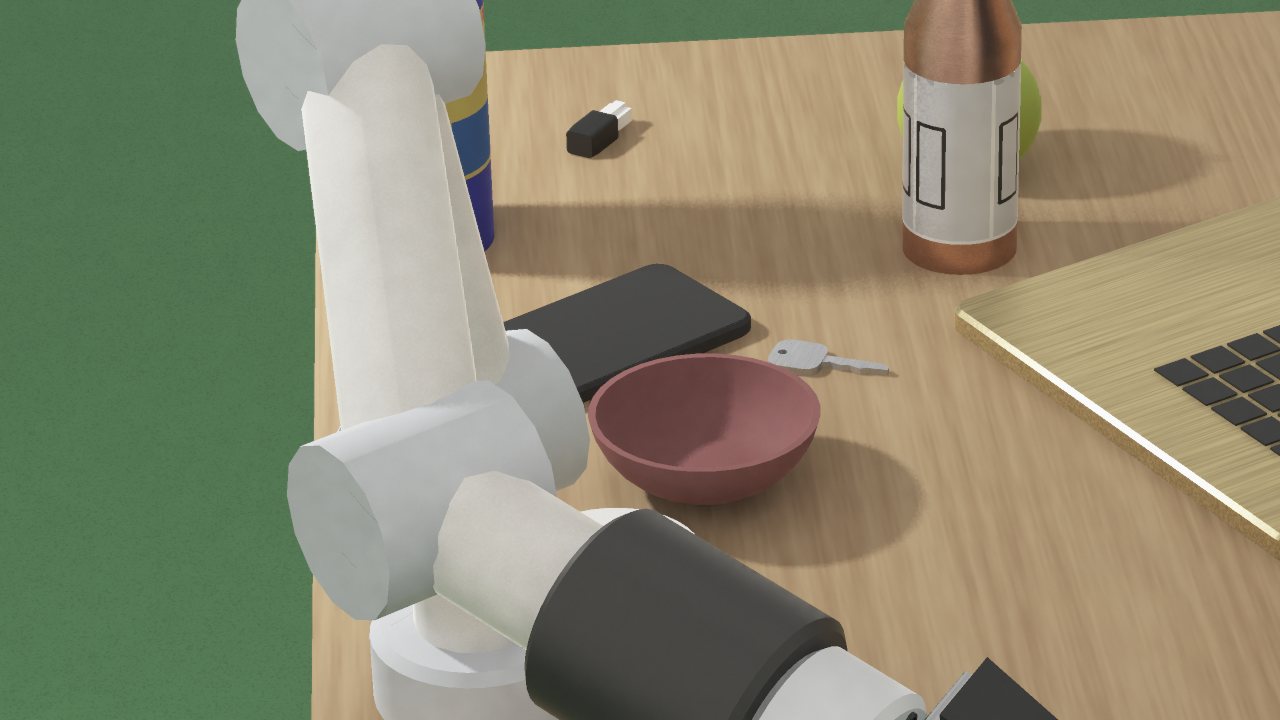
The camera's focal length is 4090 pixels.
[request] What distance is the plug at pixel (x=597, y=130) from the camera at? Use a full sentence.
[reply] The camera is separated from the plug at pixel (x=597, y=130) by 1.90 m.
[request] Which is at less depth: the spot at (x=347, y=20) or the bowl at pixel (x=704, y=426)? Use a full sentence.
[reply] In the comparison between the spot at (x=347, y=20) and the bowl at pixel (x=704, y=426), the closer to the camera is the spot at (x=347, y=20).
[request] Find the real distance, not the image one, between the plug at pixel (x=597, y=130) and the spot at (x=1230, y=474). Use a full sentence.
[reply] The plug at pixel (x=597, y=130) and the spot at (x=1230, y=474) are 0.40 m apart.
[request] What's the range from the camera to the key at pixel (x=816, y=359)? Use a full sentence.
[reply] Seen from the camera, the key at pixel (x=816, y=359) lies at a depth of 1.72 m.
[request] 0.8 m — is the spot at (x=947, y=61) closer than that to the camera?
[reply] No
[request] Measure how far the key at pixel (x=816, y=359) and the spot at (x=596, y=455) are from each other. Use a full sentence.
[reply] A string stretched from the key at pixel (x=816, y=359) to the spot at (x=596, y=455) would measure 0.11 m.
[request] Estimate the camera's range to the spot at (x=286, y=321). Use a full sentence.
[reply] The distance between the lens and the spot at (x=286, y=321) is 3.10 m.
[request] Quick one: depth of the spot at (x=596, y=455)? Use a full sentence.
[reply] The camera sees the spot at (x=596, y=455) at a depth of 1.67 m.
